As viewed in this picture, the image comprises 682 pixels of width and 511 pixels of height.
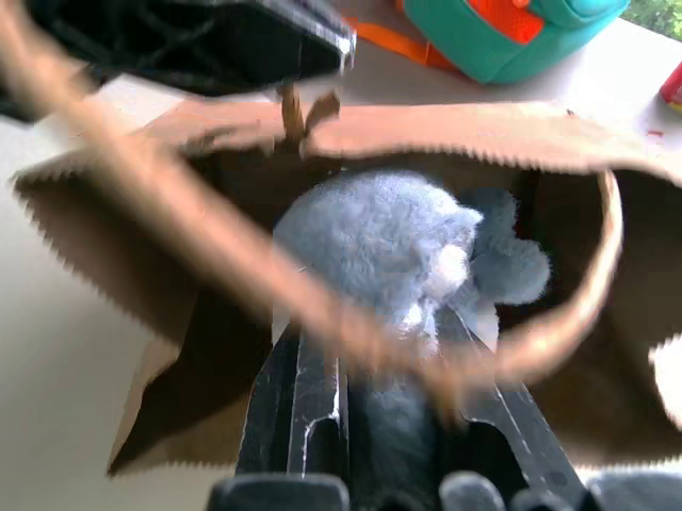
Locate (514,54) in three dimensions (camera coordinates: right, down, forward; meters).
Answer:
(0.158, -0.177, 0.366)

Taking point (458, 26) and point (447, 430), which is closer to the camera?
point (447, 430)

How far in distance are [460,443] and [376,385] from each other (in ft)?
0.05

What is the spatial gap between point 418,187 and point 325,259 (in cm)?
2.4

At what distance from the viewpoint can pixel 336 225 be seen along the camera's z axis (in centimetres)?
7.9

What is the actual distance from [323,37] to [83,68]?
61 millimetres

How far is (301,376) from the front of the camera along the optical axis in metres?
0.07

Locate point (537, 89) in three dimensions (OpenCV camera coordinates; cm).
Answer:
(18.4, -15.1, 37.8)

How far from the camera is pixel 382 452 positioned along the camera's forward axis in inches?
2.43

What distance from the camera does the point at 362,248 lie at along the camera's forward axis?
74mm

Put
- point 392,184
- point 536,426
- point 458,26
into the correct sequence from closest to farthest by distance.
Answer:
point 536,426
point 392,184
point 458,26

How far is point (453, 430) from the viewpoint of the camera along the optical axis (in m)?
0.06

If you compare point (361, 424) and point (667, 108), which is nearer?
point (361, 424)

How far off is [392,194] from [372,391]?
3.7cm

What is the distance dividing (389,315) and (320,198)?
0.03m

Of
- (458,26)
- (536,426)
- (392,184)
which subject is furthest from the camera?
(458,26)

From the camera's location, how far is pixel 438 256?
7.3cm

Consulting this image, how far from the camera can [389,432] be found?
63mm

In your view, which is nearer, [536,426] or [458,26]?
[536,426]

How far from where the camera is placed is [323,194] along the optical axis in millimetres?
89

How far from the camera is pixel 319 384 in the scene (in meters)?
0.06

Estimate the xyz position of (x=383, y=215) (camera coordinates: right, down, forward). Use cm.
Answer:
(0.9, -0.7, 7.8)

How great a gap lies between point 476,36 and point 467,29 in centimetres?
1.0
